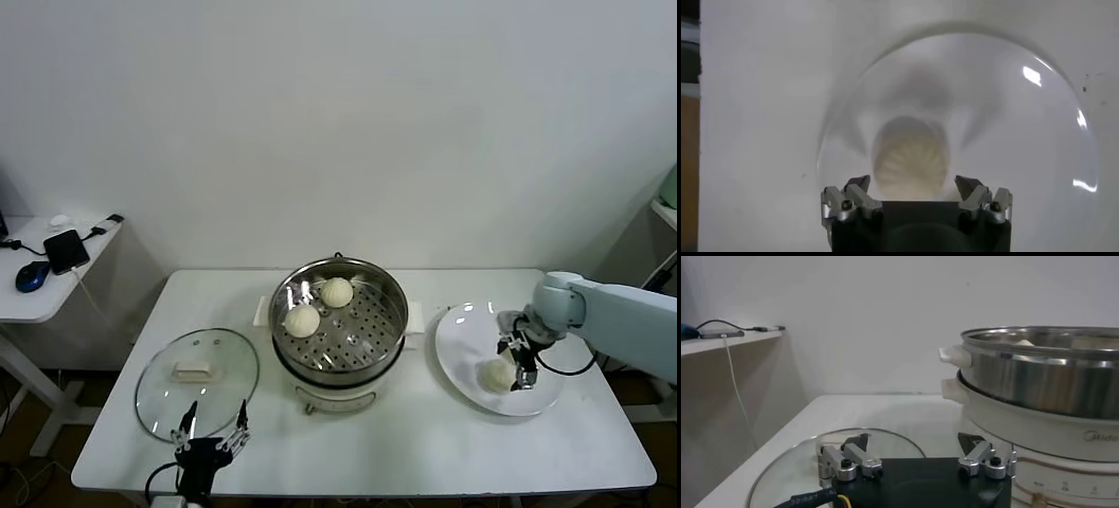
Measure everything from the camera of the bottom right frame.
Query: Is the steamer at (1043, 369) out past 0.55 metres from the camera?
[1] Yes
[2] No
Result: 2
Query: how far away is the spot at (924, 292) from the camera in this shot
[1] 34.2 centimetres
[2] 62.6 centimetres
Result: 2
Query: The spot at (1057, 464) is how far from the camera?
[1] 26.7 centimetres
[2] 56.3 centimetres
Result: 1
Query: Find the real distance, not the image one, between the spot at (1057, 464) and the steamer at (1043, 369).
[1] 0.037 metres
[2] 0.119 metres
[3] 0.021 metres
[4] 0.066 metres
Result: 2
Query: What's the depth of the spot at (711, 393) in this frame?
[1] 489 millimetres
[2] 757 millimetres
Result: 2
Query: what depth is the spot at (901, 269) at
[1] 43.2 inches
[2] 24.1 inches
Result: 2
